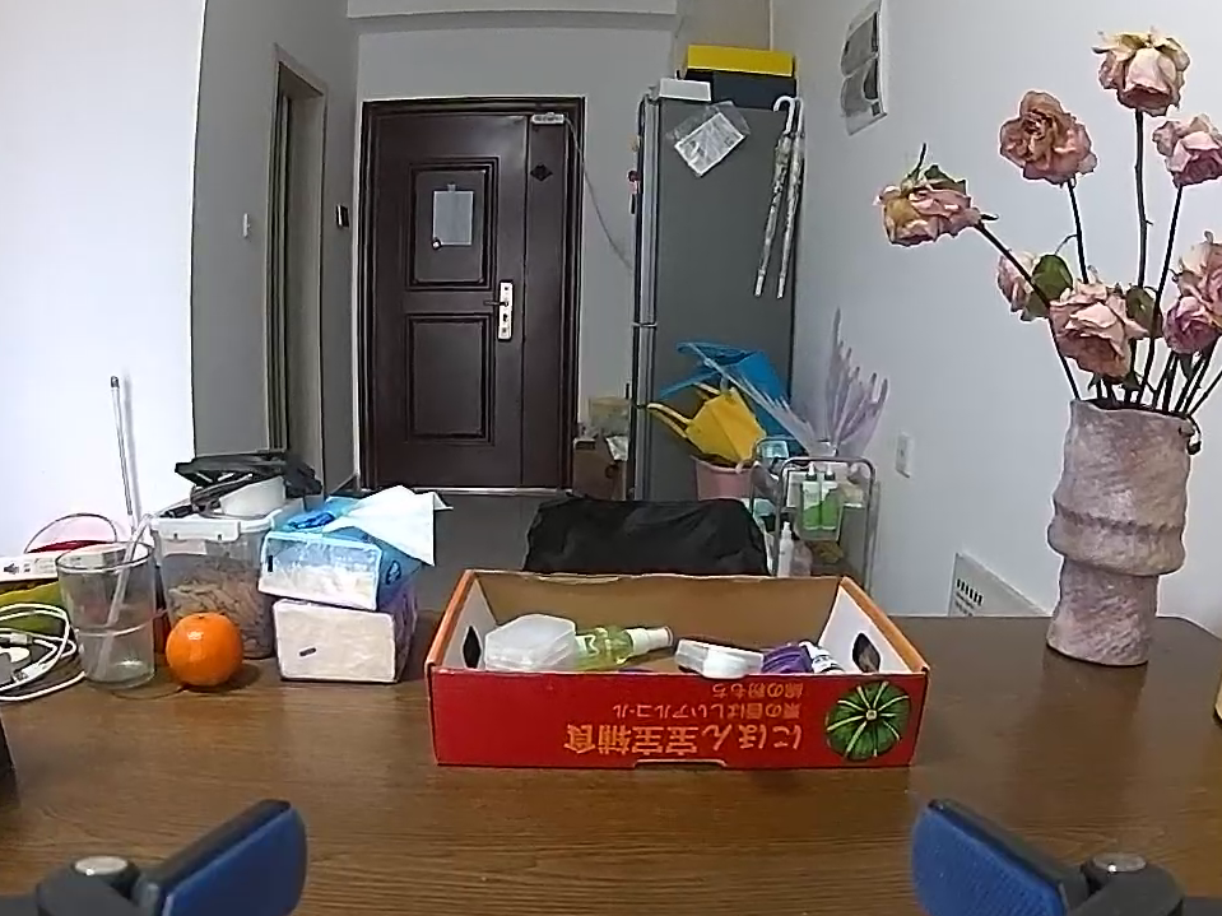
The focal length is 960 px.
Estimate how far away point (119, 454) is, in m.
2.812
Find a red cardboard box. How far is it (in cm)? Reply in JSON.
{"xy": [641, 716], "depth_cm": 61.0}
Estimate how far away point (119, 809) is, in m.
0.532
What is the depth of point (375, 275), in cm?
481.5
